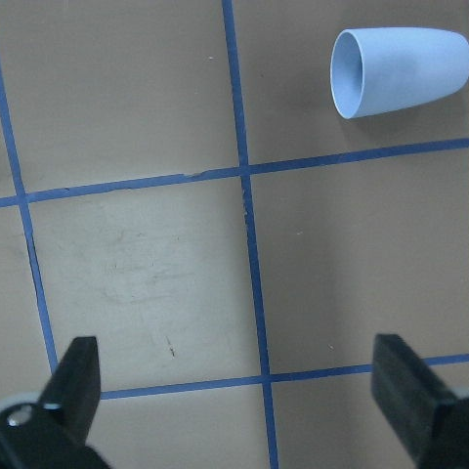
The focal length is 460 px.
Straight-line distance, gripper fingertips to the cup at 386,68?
32.3 cm.
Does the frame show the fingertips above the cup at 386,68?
No.
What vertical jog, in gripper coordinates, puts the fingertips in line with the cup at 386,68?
12.8 cm up.
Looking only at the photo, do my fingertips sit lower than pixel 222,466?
No.
